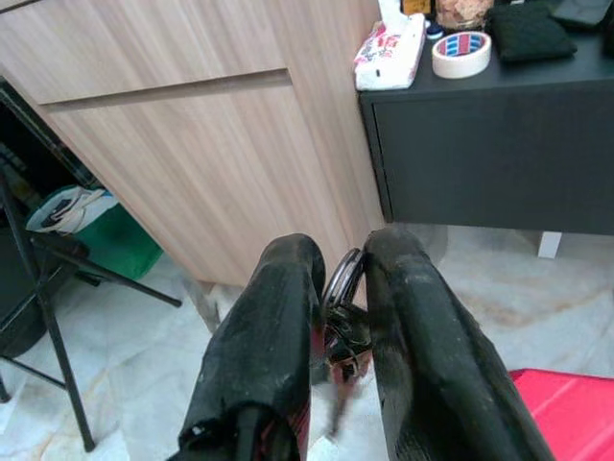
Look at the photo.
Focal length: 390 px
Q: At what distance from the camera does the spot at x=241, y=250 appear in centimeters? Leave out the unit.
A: 98.5
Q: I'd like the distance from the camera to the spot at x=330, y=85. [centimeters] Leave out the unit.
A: 58.4
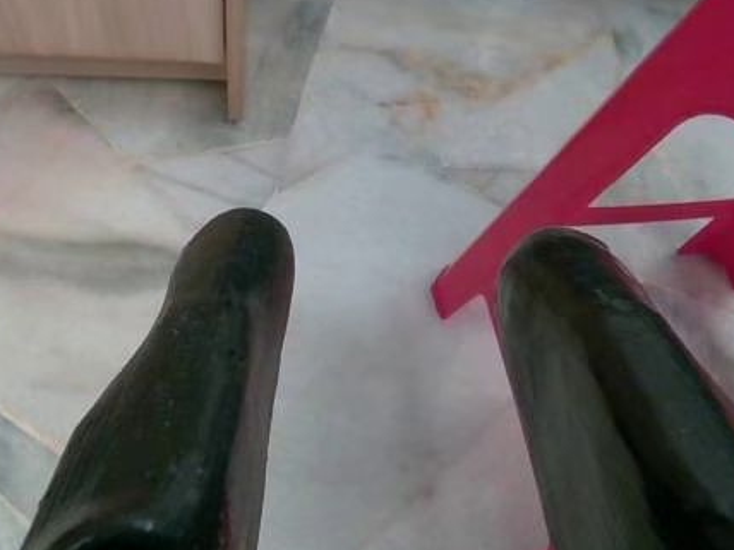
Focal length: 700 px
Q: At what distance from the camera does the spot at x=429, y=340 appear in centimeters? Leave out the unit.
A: 67.1
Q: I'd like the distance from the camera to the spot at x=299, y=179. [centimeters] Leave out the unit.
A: 73.4
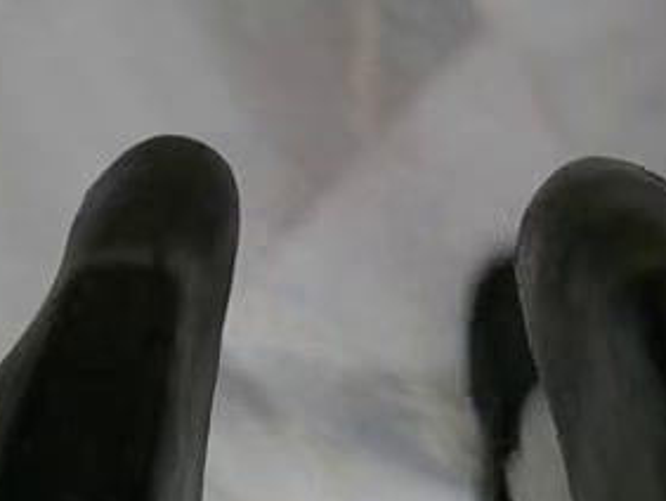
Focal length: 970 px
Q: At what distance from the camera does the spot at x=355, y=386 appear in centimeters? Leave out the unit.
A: 64.9
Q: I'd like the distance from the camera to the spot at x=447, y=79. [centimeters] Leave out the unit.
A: 63.5
